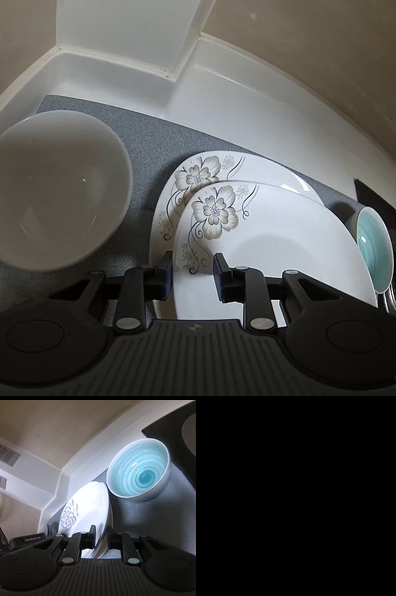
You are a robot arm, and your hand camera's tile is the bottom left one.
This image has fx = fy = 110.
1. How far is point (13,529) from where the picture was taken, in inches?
13.6 inches
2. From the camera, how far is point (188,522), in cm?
11.1 centimeters
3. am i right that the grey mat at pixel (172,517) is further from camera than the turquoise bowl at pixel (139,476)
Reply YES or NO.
NO
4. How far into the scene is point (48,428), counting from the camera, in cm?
32.3 centimeters
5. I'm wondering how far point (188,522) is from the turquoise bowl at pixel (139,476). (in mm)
127 millimeters
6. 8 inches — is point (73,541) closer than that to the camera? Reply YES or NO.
YES
